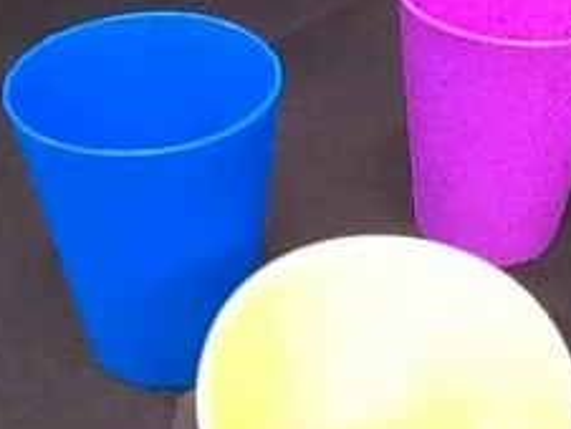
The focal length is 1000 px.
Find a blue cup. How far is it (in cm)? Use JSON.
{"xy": [140, 109], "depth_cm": 26.4}
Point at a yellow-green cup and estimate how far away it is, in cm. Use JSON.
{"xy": [392, 417], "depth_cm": 18.1}
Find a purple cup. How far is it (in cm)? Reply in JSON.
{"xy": [498, 109], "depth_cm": 25.6}
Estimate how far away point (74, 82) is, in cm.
25.1
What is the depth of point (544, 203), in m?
0.279
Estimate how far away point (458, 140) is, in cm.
26.8
